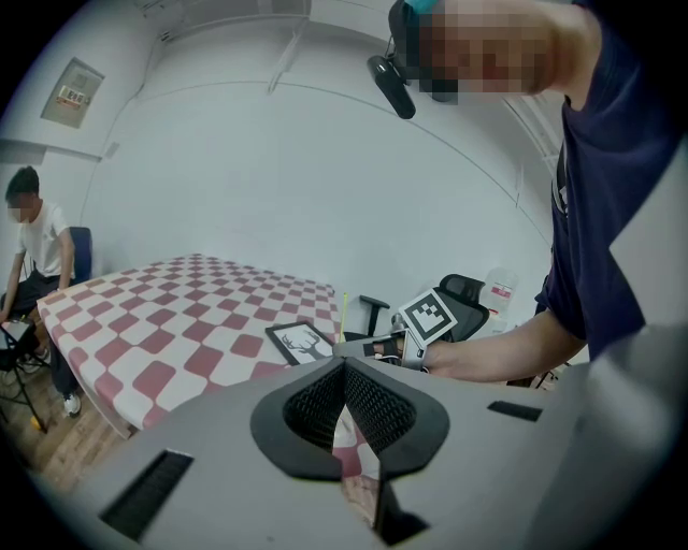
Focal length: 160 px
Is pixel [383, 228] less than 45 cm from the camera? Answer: no
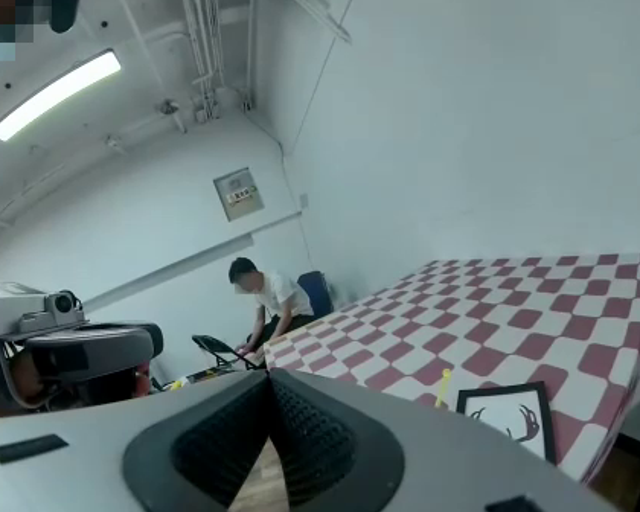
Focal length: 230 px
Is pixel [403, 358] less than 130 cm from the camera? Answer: yes
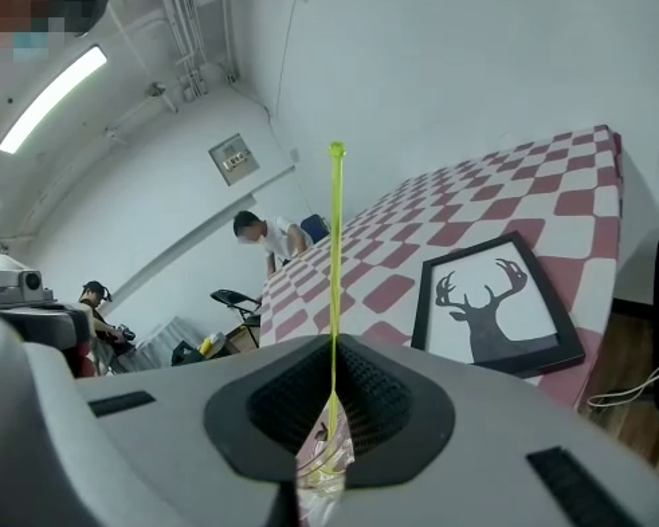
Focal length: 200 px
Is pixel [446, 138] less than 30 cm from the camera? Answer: no
